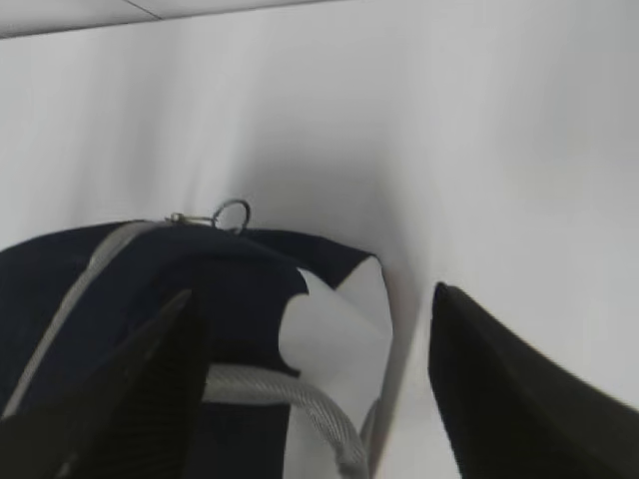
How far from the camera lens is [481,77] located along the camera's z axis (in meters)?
0.335

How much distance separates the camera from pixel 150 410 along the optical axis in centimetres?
8.5

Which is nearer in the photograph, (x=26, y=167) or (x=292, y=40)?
(x=292, y=40)

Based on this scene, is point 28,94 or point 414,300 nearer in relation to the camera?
point 414,300

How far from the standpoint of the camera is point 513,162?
0.320m

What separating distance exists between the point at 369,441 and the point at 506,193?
201mm

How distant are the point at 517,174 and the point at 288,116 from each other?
197 millimetres

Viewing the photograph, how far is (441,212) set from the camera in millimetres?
342

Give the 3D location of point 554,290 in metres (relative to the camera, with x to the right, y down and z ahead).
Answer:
(0.142, 0.043, 0.302)

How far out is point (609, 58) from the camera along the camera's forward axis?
0.968 ft

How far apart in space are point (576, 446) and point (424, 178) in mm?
298

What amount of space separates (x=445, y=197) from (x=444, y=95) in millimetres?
73

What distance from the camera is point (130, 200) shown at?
0.525m

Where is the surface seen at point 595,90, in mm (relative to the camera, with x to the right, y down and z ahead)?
(165, -79, 298)

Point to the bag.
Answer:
[181,289]

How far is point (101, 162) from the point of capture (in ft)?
1.822

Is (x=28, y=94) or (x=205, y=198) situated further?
(x=28, y=94)

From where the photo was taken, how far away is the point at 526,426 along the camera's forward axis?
72 mm
